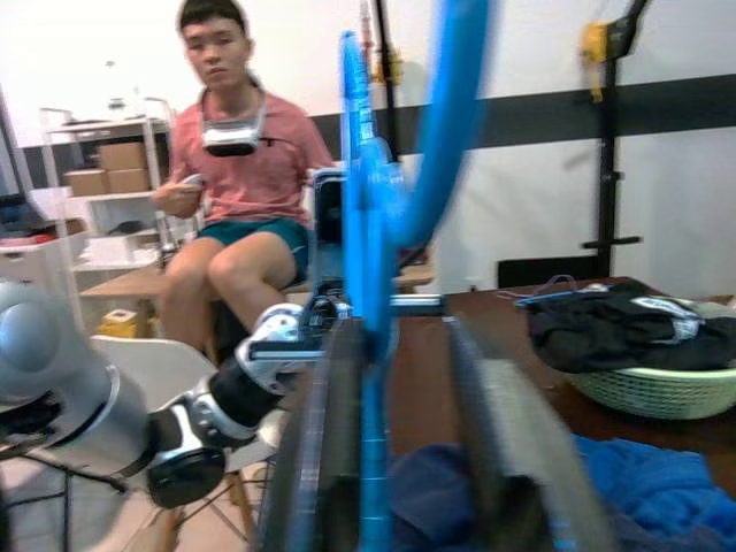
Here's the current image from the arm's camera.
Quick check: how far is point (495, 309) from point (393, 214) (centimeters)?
95.9 centimeters
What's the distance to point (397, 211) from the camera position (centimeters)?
8.8 centimeters
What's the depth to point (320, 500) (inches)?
2.5 inches
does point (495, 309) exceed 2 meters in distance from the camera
no
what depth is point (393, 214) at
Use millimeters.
89 millimeters
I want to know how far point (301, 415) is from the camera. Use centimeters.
7.5 centimeters
